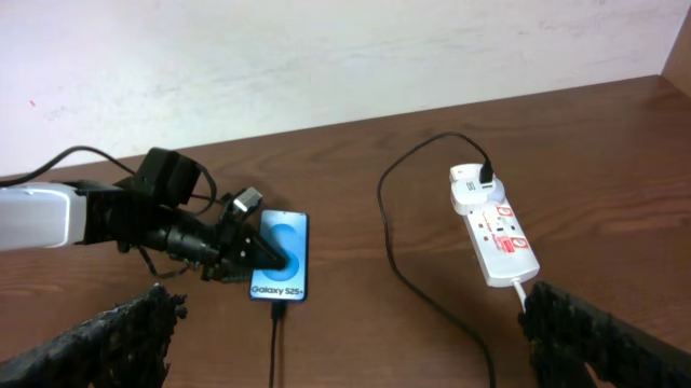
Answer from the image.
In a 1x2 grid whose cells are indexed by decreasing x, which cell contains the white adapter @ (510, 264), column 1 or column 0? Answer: column 0
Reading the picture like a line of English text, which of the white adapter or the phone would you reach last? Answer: the white adapter
